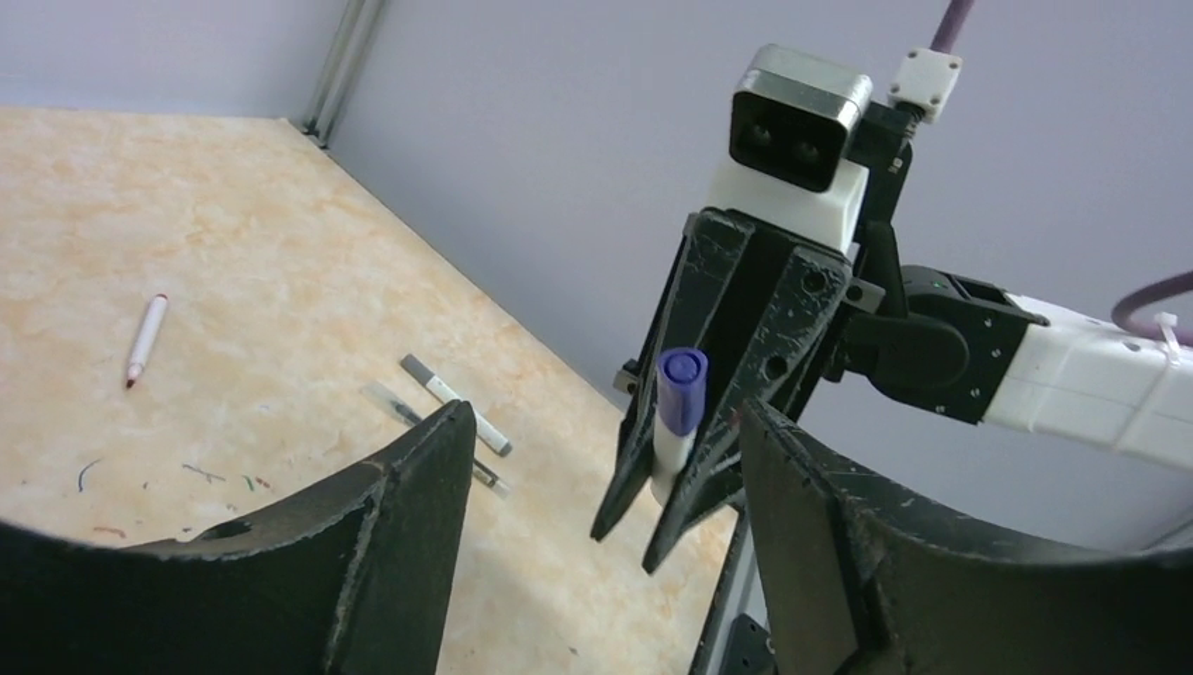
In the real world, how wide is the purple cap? around 0.012m
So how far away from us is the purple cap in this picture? around 0.150m
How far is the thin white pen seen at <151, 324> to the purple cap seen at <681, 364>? around 0.418m
